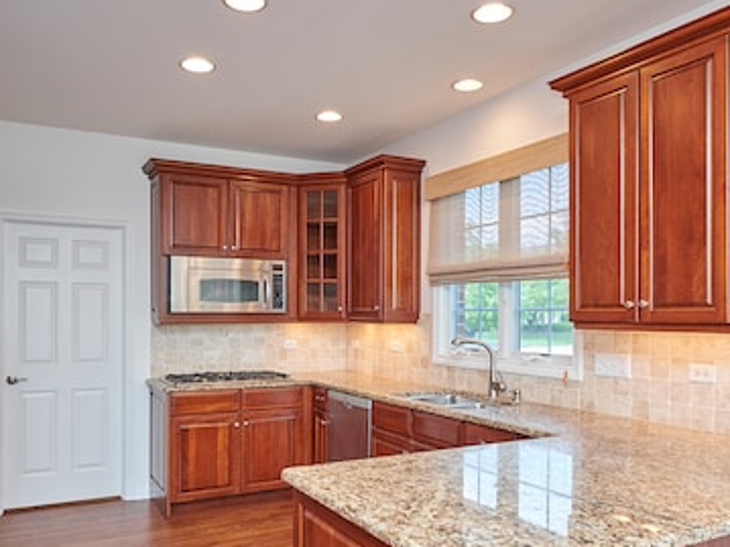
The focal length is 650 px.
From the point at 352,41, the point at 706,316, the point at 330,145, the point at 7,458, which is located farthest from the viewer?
the point at 330,145

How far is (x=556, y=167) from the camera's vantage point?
3.49 metres

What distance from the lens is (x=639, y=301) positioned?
8.33 feet

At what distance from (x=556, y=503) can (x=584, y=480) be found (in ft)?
0.90

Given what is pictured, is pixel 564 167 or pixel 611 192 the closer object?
pixel 611 192

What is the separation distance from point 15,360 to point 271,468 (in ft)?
6.22

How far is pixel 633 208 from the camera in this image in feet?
8.46

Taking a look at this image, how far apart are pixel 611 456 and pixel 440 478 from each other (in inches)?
28.2

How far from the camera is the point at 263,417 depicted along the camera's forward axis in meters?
4.49

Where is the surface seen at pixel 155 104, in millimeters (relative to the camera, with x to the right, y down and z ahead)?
(-1283, -1025, 3978)

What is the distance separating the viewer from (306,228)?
5.00m

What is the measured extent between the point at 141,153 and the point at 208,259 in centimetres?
95

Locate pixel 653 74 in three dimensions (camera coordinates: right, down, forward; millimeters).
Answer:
(1074, -740, 2518)

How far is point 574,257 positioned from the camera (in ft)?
9.33

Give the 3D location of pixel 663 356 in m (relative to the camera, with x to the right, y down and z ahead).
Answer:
(1.30, 0.37, 2.87)

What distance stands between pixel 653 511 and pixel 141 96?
3.42 metres

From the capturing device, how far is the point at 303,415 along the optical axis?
183 inches

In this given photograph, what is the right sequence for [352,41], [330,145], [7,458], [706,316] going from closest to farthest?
[706,316], [352,41], [7,458], [330,145]

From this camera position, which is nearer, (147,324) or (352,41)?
(352,41)

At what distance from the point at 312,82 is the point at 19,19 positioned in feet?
4.77

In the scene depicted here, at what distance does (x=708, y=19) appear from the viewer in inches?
91.5

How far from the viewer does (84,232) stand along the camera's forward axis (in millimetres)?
4561

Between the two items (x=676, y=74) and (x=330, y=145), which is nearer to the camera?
(x=676, y=74)
